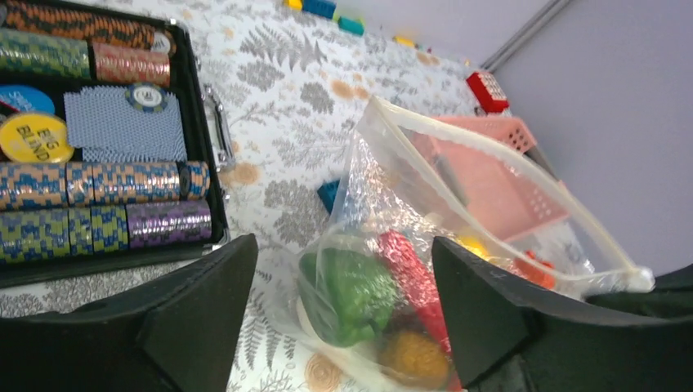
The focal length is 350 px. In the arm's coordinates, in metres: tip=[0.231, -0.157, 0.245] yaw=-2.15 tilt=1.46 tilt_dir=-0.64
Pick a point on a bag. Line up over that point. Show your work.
Bag: pixel (355, 305)
Where the gripper would land: (222, 340)
Offset right in the image ~ 0.073 m
Offset up in the image ~ 0.012 m
Image right, in the arm's axes = (cos(yaw), sin(yaw)) = (cos(-2.15), sin(-2.15)) = (-0.547, -0.837)
Image up, in the arm's axes = (-sin(yaw), cos(yaw)) = (0.837, -0.547)
Move = offset right * image right + offset up * image up = 0.073 * (-0.547, -0.837) + 0.012 * (0.837, -0.547) = (-0.030, -0.068) m
New position = tip + move = (0.231, -0.157) + (-0.030, -0.068) = (0.201, -0.225) m
Distance to move = sqrt((-0.030)**2 + (-0.068)**2) = 0.074 m
Already lined up (within 0.02 m)? 0.074 >= 0.02, so no
